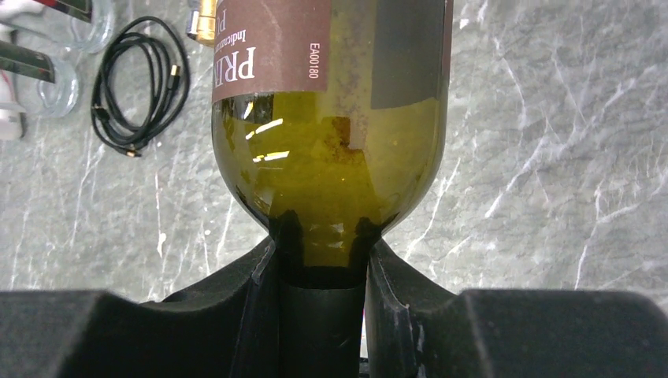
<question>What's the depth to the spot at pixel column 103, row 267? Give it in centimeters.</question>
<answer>50.3 cm</answer>
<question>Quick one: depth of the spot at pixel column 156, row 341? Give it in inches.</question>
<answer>1.6 in</answer>
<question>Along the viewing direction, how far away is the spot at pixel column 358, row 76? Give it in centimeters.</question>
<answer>7.7 cm</answer>
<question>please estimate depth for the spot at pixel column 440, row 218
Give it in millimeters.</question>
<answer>320 mm</answer>
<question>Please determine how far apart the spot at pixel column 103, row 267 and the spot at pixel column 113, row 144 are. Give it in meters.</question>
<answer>0.183 m</answer>
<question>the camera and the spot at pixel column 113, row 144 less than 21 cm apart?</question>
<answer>Nope</answer>
